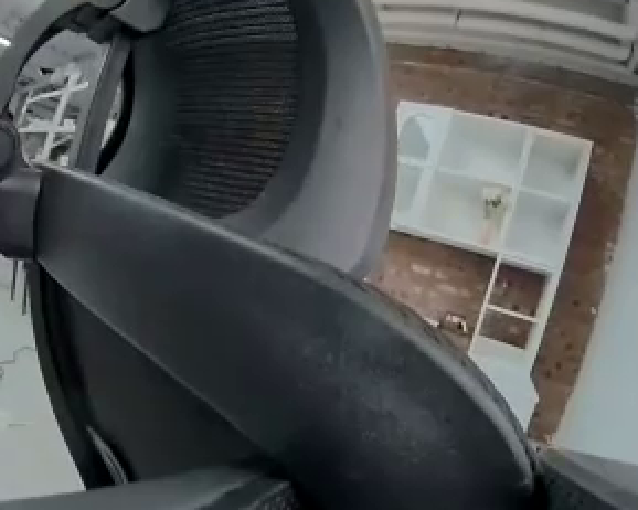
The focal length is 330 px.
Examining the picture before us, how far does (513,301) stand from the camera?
155.7 centimetres

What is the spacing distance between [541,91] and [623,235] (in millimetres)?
1010

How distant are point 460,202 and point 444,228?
6.23 inches

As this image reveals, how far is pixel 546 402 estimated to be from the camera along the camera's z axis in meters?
1.403

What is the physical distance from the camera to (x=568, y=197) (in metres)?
1.256

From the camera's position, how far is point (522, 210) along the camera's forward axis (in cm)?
147.5

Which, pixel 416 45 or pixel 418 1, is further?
pixel 416 45

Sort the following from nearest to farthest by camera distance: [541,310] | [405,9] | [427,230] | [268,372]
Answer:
[268,372]
[541,310]
[427,230]
[405,9]

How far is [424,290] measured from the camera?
182.1 cm

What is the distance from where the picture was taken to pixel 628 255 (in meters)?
1.110

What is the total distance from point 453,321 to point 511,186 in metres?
0.750

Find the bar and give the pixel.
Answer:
(316, 389)

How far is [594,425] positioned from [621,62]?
1941mm

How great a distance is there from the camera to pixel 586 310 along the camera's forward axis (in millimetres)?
1363

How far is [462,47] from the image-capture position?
1.886 metres

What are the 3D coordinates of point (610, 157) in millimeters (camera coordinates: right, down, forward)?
(1577, -605, 1375)

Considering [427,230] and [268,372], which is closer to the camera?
[268,372]

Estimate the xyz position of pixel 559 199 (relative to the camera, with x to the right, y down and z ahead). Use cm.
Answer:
(108.8, -28.5, 126.9)
